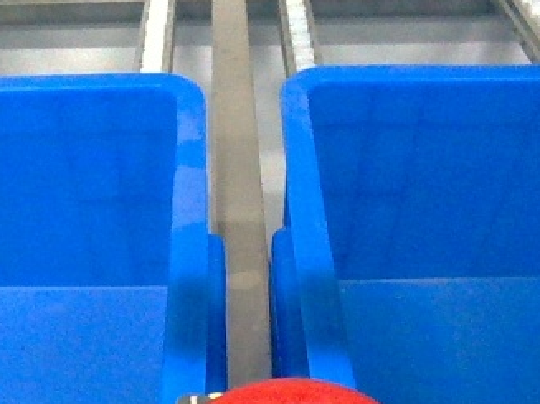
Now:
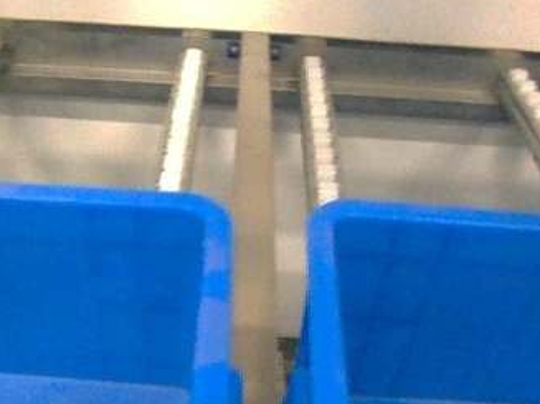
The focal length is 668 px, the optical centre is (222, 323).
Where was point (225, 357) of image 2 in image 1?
[203, 218]
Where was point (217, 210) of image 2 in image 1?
[188, 86]
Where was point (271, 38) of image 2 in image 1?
out of view
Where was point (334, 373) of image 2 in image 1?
[314, 226]
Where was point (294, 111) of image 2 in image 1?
[273, 20]
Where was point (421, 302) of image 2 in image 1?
[405, 172]
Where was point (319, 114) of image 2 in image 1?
[297, 16]
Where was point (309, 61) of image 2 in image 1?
out of view
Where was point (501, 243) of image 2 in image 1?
[481, 98]
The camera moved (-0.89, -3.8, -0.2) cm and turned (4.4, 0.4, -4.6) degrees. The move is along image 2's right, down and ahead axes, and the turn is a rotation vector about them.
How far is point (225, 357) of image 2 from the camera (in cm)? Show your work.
In image 1: (203, 218)
Lens distortion: small
With the camera's turn undone = (203, 218) rotated by (-4.4, -0.4, 4.6) degrees = (205, 269)
Parallax in y = 269 − 357 = -88 px
Pixels from centre = 269 − 323 = -54 px
Depth = (focal length × move down − pixels from centre × move ahead) ÷ parallax = (668 × (-3.8) − (-54) × (-0.2)) ÷ (-88) = (-2538.4 − 10.8) ÷ (-88) = -2549.2 ÷ (-88) = 29.0 cm
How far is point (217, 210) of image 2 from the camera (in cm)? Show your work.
In image 1: (188, 86)
Lens distortion: small
With the camera's turn undone = (188, 86) rotated by (-4.4, -0.4, 4.6) degrees = (201, 140)
Parallax in y = 140 − 210 = -70 px
Pixels from centre = 140 − 323 = -183 px
Depth = (focal length × move down − pixels from centre × move ahead) ÷ parallax = (668 × (-3.8) − (-183) × (-0.2)) ÷ (-70) = (-2538.4 − 36.6) ÷ (-70) = -2575 ÷ (-70) = 36.8 cm
